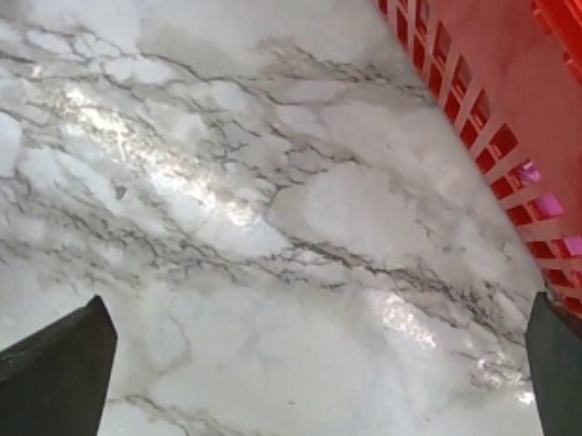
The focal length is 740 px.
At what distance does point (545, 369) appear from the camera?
0.447ft

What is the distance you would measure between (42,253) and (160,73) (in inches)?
4.23

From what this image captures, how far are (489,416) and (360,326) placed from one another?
0.253ft

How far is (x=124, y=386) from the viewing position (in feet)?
1.187

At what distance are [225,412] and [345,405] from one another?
0.191ft

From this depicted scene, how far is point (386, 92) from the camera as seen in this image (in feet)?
1.235

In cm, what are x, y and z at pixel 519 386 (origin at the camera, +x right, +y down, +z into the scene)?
(11.3, 8.3, 35.4)

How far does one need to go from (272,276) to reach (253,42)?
121mm

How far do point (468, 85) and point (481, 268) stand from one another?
109 mm

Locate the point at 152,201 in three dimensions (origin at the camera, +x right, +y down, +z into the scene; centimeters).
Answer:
(-6.9, -0.8, 37.4)

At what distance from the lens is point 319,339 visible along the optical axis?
0.361m

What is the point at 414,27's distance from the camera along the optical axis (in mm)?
314

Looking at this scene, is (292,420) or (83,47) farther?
(83,47)

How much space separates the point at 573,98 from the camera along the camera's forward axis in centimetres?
18.6

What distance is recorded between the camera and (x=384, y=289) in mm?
363

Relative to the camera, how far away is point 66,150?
37.9 centimetres

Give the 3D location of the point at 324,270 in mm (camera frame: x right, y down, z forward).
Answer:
(17, 26, 366)

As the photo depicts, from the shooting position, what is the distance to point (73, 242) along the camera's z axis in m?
0.372

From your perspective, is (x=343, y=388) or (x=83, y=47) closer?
(x=343, y=388)

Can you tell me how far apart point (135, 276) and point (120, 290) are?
10 mm
